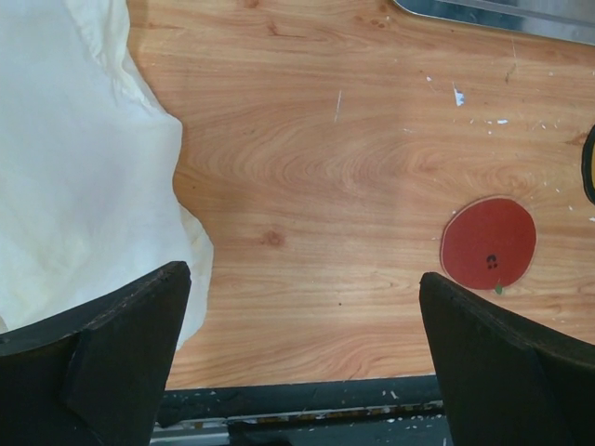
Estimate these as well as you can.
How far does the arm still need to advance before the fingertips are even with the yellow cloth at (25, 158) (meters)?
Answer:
~0.083 m
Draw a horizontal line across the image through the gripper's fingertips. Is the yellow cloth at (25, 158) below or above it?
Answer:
above
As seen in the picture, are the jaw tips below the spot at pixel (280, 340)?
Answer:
no
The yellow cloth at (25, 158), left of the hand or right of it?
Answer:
left
